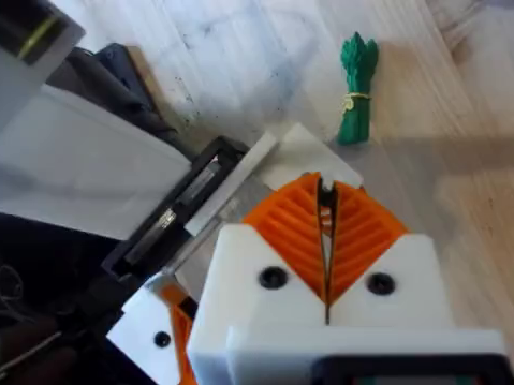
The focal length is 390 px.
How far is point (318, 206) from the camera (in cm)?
15.9
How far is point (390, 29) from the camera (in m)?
0.38
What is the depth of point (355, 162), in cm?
39.3
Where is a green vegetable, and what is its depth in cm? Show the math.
Location: (357, 88)
Endpoints: (356, 143), (360, 34)
Size in pixels = √((360 − 356)² + (143 − 34)²) = 109 px
True size ≈ 10.0 cm
Depth = focal length × true size / size in pixels = 390 × 10.0 / 109 = 35.8 cm
